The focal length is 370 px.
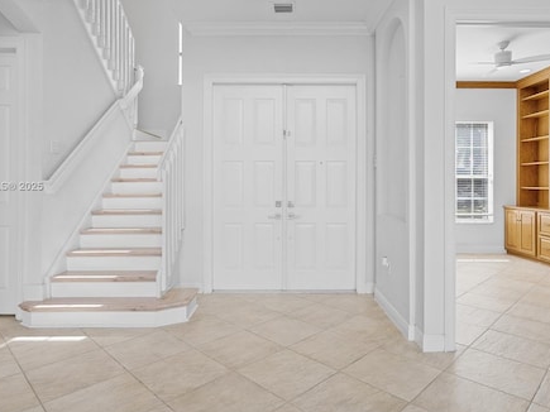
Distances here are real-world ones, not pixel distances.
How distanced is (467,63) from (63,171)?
527cm

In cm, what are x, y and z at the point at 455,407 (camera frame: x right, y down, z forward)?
(98, 108, 202)

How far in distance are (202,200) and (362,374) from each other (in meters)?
2.44

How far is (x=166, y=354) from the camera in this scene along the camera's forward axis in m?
2.72

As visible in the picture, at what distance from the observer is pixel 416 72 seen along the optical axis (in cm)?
270

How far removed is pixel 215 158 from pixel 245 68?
1.04 m

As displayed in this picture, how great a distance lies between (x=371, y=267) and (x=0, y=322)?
355 cm

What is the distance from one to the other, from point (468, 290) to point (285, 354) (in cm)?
261

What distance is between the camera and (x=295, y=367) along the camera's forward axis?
250 cm

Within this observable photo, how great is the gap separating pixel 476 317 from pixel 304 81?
287 centimetres

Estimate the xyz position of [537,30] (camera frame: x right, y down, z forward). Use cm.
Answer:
(297, -198, 398)

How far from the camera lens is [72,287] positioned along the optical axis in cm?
347

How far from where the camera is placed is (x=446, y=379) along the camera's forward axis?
7.57 ft

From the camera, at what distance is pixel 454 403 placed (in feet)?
6.75

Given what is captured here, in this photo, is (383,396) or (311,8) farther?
(311,8)

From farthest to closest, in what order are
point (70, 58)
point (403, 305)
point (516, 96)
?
point (516, 96)
point (70, 58)
point (403, 305)

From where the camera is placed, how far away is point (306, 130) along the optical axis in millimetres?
4065

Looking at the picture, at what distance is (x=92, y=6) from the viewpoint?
412 cm

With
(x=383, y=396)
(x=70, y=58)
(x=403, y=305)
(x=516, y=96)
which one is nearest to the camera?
(x=383, y=396)

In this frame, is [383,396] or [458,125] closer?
[383,396]

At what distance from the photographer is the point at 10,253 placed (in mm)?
3475

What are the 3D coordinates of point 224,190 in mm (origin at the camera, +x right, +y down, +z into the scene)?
(-555, -183, 4116)

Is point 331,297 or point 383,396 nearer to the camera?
point 383,396
